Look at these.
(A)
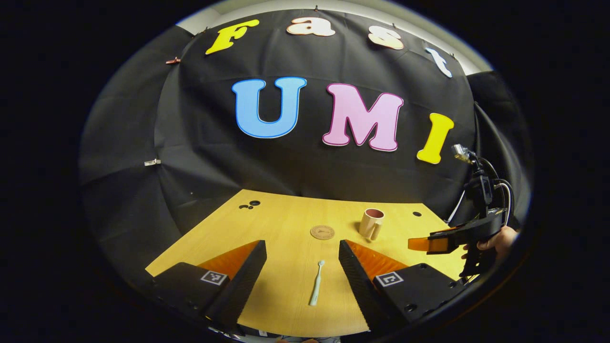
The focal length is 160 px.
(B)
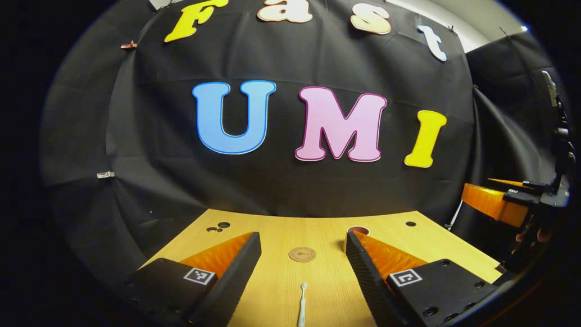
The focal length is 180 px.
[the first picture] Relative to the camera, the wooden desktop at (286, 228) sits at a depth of 52 cm.
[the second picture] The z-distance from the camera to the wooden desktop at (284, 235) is 65 cm.
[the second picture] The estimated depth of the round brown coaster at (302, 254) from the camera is 52 cm.
